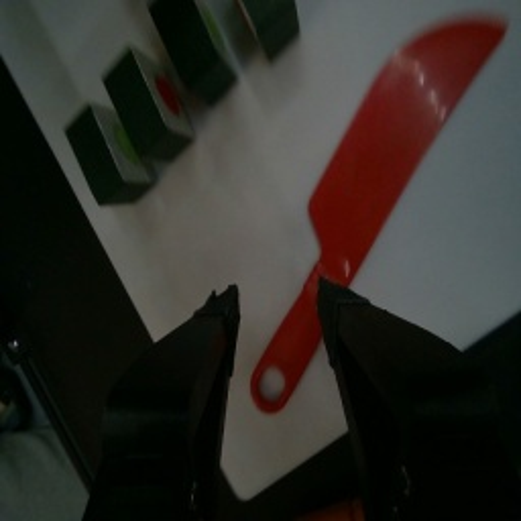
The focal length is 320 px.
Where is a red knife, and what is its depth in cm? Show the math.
Location: (377, 143)
Endpoints: (320, 180), (384, 218)
Size in pixels = sqrt((384 - 320)**2 + (218 - 180)**2) = 74 px
Real size ~ 3.9 cm
Distance = focal length * real size / size in pixels = 320 * 3.9 / 74 = 16.9 cm
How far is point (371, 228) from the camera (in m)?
0.176
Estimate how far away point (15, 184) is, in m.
0.226
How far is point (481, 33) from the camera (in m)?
0.154
